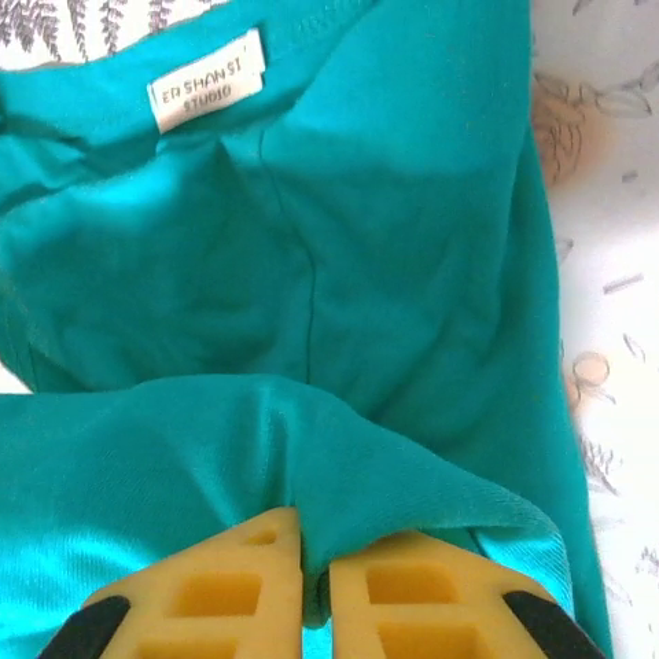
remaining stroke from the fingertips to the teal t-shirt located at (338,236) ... 0.07m.
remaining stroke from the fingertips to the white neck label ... 0.11m.
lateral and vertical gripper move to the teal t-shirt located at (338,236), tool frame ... Right: 0.01m; up: 0.03m.
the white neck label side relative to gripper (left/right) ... Left.
